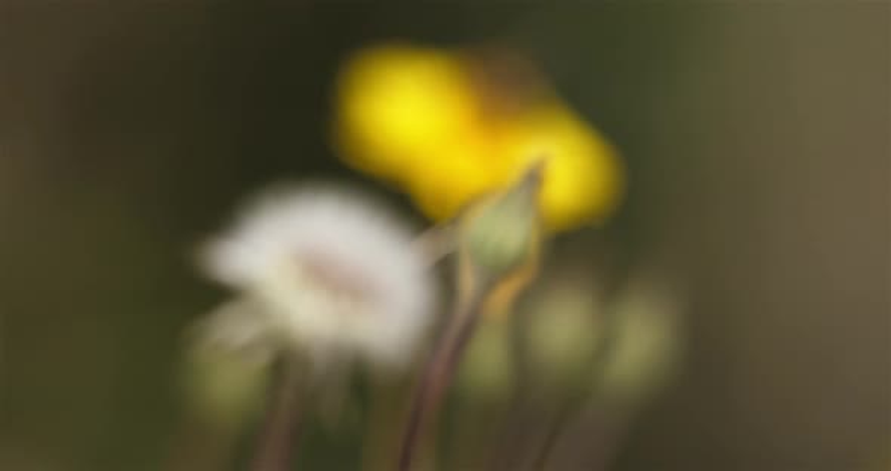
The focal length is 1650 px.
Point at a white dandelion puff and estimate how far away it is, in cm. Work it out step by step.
Location: (329, 273)
Opposite edges: (230, 228), (429, 319)
Size in the image = √((429 - 230)² + (319 - 228)²) = 219 px
Actual size ≈ 2.2 cm
Depth = focal length · actual size / size in the image = 1650 · 2.2 / 219 = 16.6 cm
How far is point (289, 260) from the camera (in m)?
0.164
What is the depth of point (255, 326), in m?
0.163
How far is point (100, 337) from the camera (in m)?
0.244
